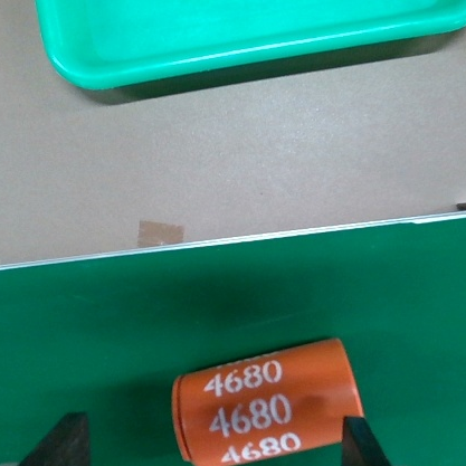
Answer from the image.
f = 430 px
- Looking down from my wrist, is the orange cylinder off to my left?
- no
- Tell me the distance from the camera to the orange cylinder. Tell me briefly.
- The orange cylinder sits 18.7 centimetres from the camera.
